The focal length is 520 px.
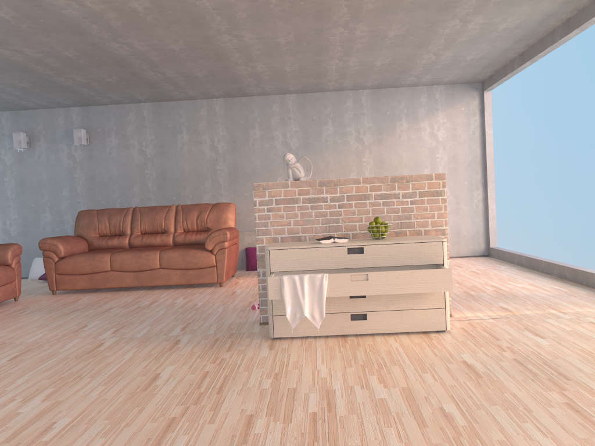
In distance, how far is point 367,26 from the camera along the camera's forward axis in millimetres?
4692

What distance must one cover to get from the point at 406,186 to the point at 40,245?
4252 mm

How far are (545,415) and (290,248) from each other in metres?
1.78

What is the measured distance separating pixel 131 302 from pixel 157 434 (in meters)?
3.23

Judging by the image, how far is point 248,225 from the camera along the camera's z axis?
7.48 m

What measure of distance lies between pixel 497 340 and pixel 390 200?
1216 millimetres

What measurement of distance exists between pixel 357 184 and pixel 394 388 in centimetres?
173

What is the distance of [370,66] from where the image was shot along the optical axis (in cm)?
610

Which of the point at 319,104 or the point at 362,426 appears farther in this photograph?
the point at 319,104

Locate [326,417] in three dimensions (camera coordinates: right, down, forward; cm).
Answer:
(12, 80, 212)

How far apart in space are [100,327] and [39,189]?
4.40 meters

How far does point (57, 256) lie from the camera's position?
584 cm

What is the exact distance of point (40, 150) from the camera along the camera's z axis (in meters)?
7.55

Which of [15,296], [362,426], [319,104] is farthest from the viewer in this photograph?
[319,104]

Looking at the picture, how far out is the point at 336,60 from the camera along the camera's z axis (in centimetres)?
575

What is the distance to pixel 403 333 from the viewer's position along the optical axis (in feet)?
11.1

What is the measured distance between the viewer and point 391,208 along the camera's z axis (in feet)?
12.4

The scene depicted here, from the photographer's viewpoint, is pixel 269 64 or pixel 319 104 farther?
pixel 319 104

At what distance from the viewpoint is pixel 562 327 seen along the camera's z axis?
10.9 feet

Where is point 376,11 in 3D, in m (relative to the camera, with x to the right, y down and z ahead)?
(0.66, -1.78, 4.34)

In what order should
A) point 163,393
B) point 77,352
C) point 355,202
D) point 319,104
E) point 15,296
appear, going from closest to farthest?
point 163,393, point 77,352, point 355,202, point 15,296, point 319,104

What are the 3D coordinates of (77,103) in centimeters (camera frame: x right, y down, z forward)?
(-309, -169, 724)
